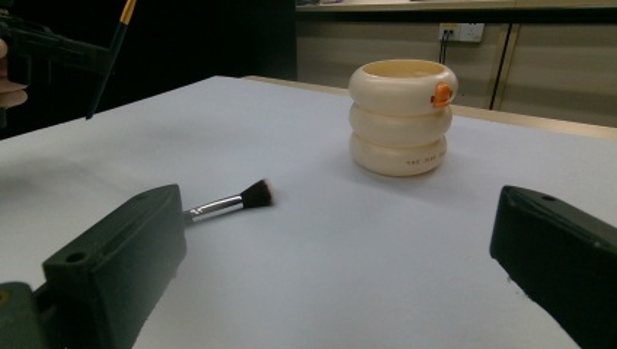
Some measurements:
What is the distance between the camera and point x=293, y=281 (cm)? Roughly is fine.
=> 22cm
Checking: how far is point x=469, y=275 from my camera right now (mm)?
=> 212mm
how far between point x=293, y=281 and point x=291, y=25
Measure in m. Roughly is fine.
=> 1.44m
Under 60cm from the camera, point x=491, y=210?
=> Yes
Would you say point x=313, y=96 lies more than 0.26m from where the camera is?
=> Yes
